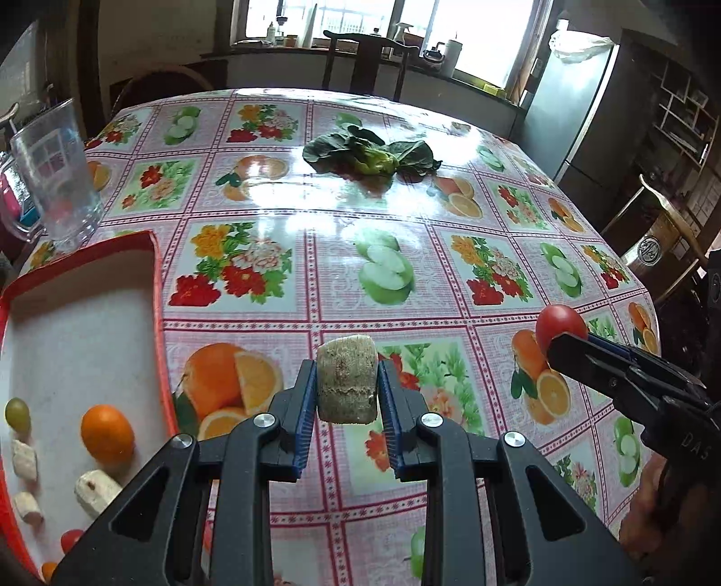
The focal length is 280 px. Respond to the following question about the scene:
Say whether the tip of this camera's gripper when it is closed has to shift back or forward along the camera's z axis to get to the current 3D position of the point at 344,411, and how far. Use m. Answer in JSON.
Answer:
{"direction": "back", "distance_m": 0.027}

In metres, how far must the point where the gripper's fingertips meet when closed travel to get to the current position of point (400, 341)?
0.073

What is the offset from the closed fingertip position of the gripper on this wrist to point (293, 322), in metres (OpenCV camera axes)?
(-0.036, -0.017, 0.056)

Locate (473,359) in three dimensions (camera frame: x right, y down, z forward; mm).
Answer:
(97, 48, 193)

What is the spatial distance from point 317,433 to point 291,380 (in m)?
0.036

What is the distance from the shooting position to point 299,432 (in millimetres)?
76

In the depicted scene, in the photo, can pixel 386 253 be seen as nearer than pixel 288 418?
No

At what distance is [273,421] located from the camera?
78mm

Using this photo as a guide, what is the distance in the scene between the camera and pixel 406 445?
0.236ft

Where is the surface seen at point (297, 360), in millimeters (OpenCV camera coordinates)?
(-31, 40, 170)

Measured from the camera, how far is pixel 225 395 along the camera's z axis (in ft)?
0.485

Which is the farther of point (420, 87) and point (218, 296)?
point (420, 87)

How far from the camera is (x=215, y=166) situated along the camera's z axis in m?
0.279

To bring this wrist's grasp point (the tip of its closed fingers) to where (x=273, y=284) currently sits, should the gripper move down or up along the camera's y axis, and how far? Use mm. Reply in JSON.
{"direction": "up", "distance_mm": 43}

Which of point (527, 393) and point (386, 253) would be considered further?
point (386, 253)

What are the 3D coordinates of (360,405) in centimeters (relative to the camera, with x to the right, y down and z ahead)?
(0.6, 4.3, 10.4)

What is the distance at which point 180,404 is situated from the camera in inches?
5.40

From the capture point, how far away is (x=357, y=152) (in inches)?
12.06

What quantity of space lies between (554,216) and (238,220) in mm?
474

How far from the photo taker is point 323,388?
0.348 feet

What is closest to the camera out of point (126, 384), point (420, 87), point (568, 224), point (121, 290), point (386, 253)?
point (126, 384)

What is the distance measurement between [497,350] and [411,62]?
157.8 centimetres

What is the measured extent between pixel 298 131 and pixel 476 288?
304 mm

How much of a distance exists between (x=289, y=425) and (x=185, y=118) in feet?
1.415

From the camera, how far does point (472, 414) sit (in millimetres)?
165

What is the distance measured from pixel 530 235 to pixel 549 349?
0.916 ft

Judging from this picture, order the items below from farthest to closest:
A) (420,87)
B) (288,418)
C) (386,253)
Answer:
(420,87) > (386,253) > (288,418)
